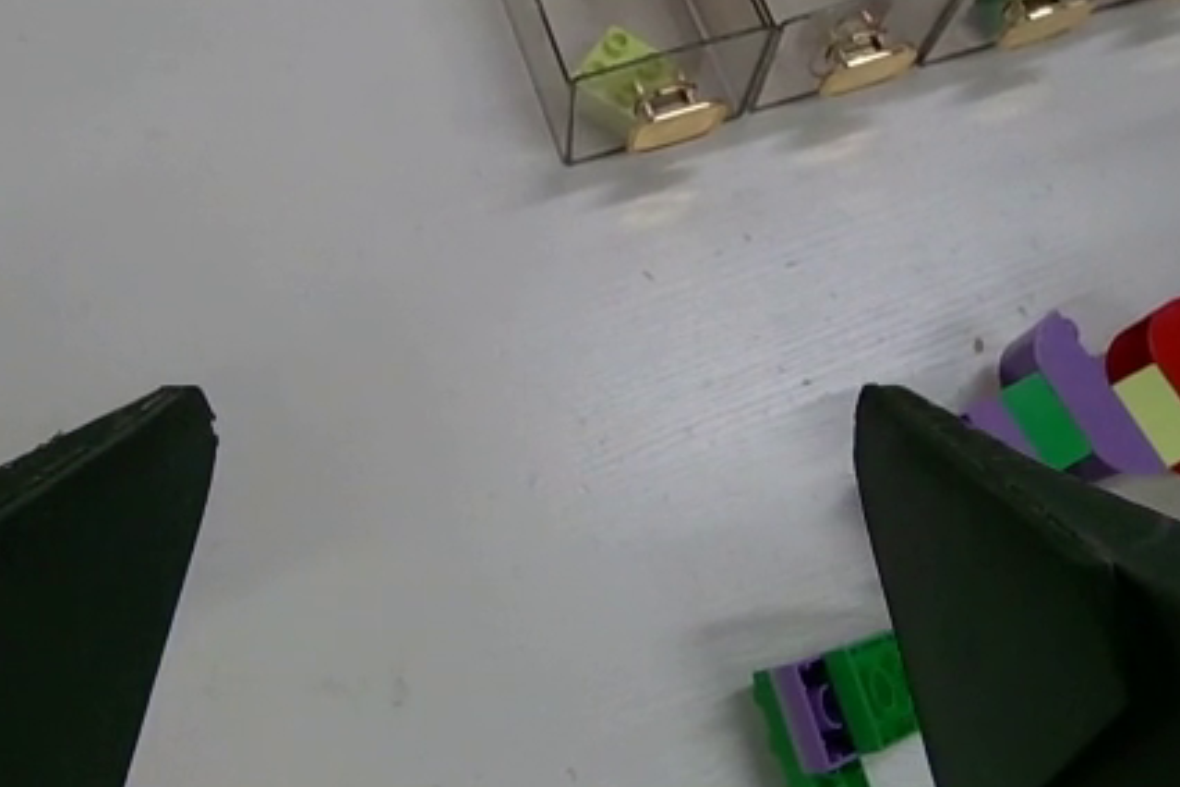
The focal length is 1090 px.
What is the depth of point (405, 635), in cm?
37.6
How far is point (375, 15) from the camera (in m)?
0.47
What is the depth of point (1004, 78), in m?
0.47
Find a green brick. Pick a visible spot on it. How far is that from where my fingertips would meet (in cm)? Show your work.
Where the fingertips would meet: pixel (524, 408), depth: about 14.9 cm
Green brick: pixel (1031, 400), depth: about 36.6 cm
Ahead = object depth - fingertip depth = 36.6 - 14.9 = 21.7 cm
Right of the fingertips: about 16.3 cm
Down from the fingertips: about 2.1 cm
Straight-line distance = sqrt(ahead^2 + right^2 + down^2) = sqrt(21.7^2 + 16.3^2 + 2.1^2) = 27.2 cm
